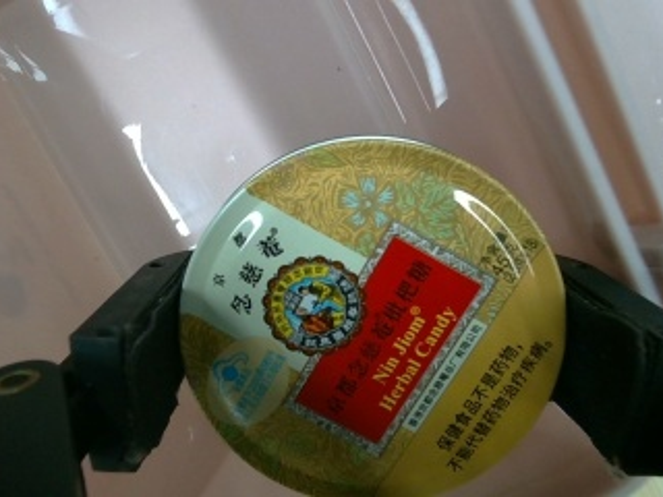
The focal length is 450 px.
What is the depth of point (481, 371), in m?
0.07
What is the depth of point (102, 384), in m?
0.06
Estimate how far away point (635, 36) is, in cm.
19.1
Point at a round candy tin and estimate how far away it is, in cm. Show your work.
Location: (373, 301)
Edge pixels: (183, 315), (562, 315)
Size in pixels = 562 − 183 = 379 px
True size ≈ 6.0 cm
Distance = focal length × true size ÷ size in pixels = 450 × 6.0 ÷ 379 = 7.1 cm
